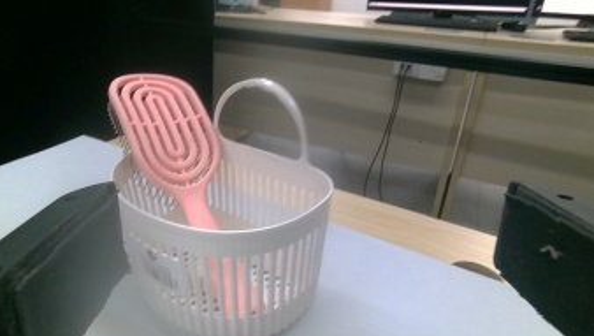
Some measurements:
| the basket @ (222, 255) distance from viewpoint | 21.2cm |
